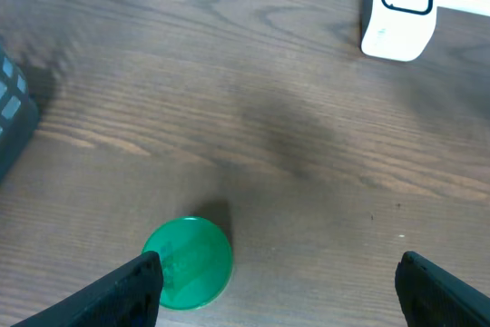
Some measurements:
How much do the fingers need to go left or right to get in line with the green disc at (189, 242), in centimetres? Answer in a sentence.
Relative to the jaws, the side-to-side position of the green disc at (189, 242) is 6.3 centimetres left.

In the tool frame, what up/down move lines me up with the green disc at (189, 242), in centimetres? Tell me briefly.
It's 7.3 centimetres down.

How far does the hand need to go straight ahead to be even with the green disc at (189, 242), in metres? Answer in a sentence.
Along the tool axis, the green disc at (189, 242) sits beyond the tool tip by 0.096 metres.

